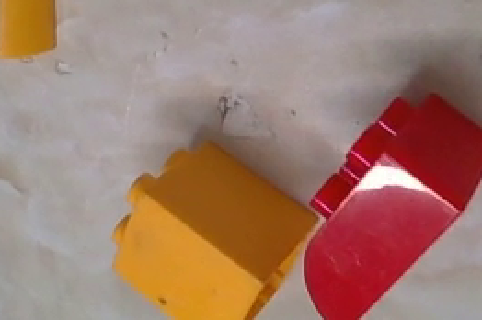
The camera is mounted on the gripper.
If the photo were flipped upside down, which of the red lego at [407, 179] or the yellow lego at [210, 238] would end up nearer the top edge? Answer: the yellow lego
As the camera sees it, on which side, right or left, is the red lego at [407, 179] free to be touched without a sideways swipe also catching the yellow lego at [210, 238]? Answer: right
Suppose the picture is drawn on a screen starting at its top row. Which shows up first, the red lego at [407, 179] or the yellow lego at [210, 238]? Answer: the red lego
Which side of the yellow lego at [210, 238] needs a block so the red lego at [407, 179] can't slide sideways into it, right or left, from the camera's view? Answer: right
